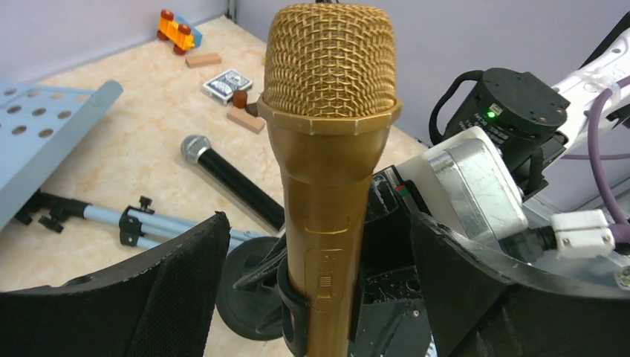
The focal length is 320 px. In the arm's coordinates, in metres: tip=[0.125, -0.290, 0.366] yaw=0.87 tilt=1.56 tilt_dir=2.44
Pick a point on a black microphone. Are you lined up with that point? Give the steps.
Black microphone: at (197, 152)
Going straight down, the gripper lands at: (320, 220)
Offset right in the picture ≈ -0.140 m
Offset up in the picture ≈ 0.298 m
Picture right, in the arm's axes = (cos(yaw), sin(yaw)) = (cos(0.87), sin(0.87)) = (0.645, 0.764)
Picture up, in the arm's axes = (-sin(yaw), cos(yaw)) = (-0.764, 0.645)
Move = offset right × picture right + offset up × picture up = -0.140 × (0.645, 0.764) + 0.298 × (-0.764, 0.645) = (-0.318, 0.085) m
Goal = tip + move = (0.125, -0.290) + (-0.318, 0.085) = (-0.193, -0.205) m
Distance to move = √((-0.318)² + 0.085²) = 0.329 m
Lined up (within 0.02 m)? 0.329 ≥ 0.02, so no
